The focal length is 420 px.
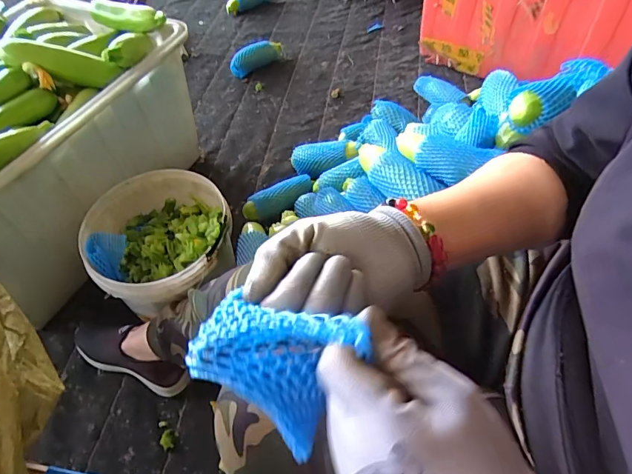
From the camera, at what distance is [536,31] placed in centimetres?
112.8

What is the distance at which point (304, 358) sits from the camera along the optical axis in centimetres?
26.0

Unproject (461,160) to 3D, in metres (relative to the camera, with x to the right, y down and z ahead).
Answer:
(0.240, -0.127, 0.725)

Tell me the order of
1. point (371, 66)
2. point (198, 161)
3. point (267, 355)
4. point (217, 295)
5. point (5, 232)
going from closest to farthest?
point (267, 355), point (217, 295), point (5, 232), point (198, 161), point (371, 66)

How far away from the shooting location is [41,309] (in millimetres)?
839

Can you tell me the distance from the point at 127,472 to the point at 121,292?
0.327 m

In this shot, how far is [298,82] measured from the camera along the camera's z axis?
1363 millimetres

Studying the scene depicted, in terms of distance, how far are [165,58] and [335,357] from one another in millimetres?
852

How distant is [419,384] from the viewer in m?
0.221

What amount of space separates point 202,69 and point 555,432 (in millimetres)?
1489

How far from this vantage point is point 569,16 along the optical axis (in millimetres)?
1032

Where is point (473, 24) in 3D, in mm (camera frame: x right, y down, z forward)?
(429, -587, 1206)

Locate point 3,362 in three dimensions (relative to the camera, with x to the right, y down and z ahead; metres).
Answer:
(-0.283, 0.114, 0.360)

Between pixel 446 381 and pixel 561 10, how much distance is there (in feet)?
3.703

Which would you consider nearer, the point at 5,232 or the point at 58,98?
the point at 5,232

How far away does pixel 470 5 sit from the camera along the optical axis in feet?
3.895

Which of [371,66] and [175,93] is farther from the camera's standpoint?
[371,66]

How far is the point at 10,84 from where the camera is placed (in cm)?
75.7

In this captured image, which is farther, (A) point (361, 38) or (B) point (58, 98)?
(A) point (361, 38)

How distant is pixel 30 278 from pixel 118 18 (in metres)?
0.598

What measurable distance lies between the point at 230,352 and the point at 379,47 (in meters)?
1.431

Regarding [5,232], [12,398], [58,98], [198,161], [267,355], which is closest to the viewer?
[267,355]

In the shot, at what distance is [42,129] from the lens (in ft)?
2.317
